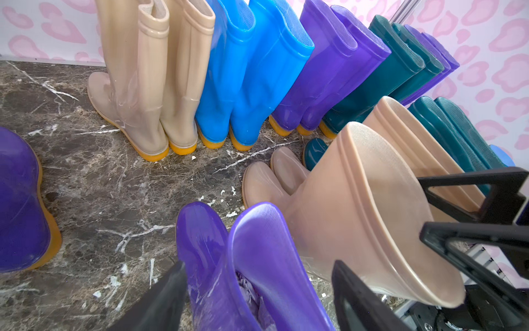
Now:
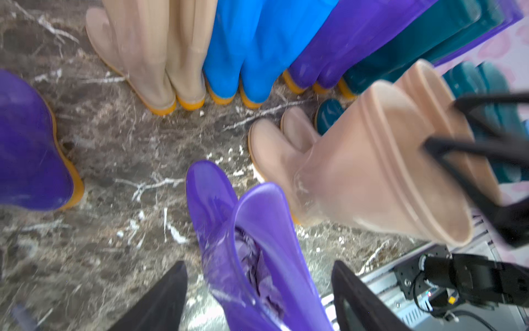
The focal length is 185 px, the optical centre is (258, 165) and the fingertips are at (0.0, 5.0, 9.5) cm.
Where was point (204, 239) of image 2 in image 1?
[195, 292]
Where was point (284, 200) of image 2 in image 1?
[283, 220]
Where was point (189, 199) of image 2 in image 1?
[179, 246]
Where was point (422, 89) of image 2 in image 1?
[395, 120]
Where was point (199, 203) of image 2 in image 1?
[190, 248]
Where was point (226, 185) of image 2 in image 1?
[219, 226]
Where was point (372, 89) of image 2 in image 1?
[347, 128]
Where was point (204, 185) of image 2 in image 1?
[195, 226]
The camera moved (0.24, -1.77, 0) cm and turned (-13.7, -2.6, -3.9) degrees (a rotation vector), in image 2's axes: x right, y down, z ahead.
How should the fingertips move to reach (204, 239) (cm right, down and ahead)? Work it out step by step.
In image 1: (195, 292)
Lens distortion: small
Corrected for the turn = (195, 292) rotated by (13.7, 2.6, 3.9) degrees = (205, 230)
Shift in y = 230 − 239 = -9 px, too small to triangulate
Depth by eye ≈ 30.6 cm
Right of the camera ≈ -8.9 cm
Down from the camera ≈ 11.5 cm
From the fingertips = (right, down, depth) − fingertips = (-8.9, 11.5, 30.6) − (0.0, 5.0, 9.5) = (-8.9, 6.5, 21.1) cm
If I closed now, would that point be between the fingertips? no
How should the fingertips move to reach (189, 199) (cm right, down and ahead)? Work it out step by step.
In image 1: (179, 246)
Lens distortion: small
Corrected for the turn = (179, 246) rotated by (13.7, 2.6, 3.9) degrees = (190, 192)
Shift in y = 192 − 199 = -7 px, too small to triangulate
Depth by eye ≈ 32.9 cm
Right of the camera ≈ -12.3 cm
Down from the camera ≈ 5.7 cm
From the fingertips = (right, down, depth) − fingertips = (-12.3, 5.7, 32.9) − (0.0, 5.0, 9.5) = (-12.3, 0.7, 23.4) cm
If I closed now, would that point be between the fingertips? no
